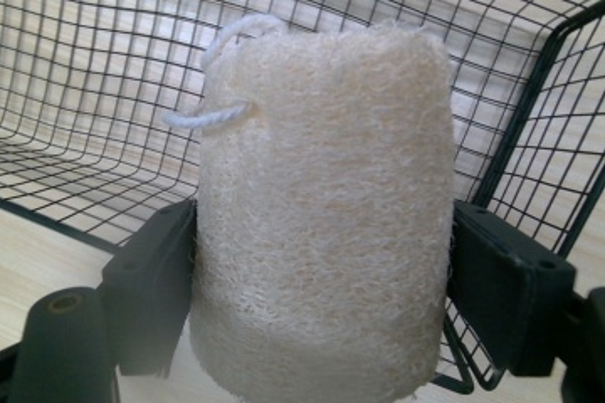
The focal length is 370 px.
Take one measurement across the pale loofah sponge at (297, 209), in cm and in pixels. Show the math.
True size ≈ 5.3 cm
Opposite edges: (197, 209), (452, 209)
Apparent size = 452 - 197 = 255 px
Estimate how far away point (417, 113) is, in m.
0.066
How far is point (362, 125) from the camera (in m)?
0.065
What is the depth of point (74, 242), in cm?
24.5
